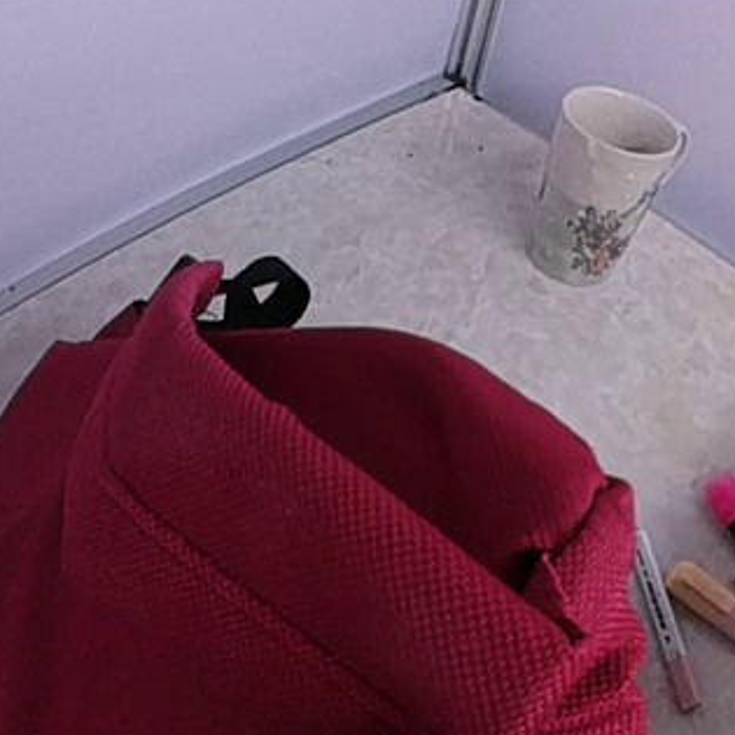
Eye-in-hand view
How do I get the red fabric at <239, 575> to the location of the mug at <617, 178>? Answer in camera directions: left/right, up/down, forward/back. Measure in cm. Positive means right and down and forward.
(13.4, -16.9, 47.1)
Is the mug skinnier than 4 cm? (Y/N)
N
